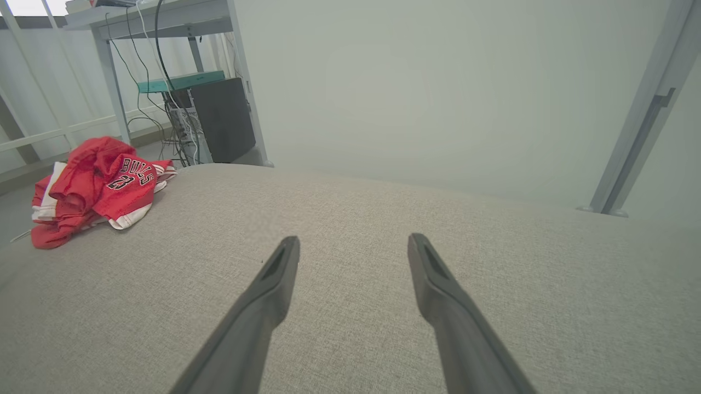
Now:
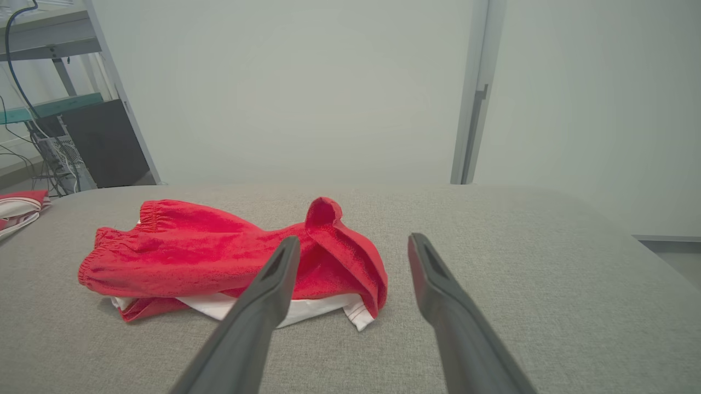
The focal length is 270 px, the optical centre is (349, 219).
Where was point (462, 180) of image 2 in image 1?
[607, 206]
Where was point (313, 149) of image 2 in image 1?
[423, 146]
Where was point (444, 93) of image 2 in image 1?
[609, 94]
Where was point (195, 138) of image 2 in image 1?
[304, 122]
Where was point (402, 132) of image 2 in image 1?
[538, 136]
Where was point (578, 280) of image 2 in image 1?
out of view
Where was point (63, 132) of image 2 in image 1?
[190, 104]
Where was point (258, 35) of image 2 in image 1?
[386, 16]
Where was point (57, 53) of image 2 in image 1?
[192, 32]
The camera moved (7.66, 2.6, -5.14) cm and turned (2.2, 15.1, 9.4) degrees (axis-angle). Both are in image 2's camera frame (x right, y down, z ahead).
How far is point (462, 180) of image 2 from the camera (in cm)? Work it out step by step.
In image 1: (607, 206)
Lens distortion: too large to triangulate
Estimated depth ≈ 79.4 cm
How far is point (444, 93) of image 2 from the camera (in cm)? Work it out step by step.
In image 1: (609, 94)
Lens distortion: too large to triangulate
Estimated depth ≈ 68.0 cm
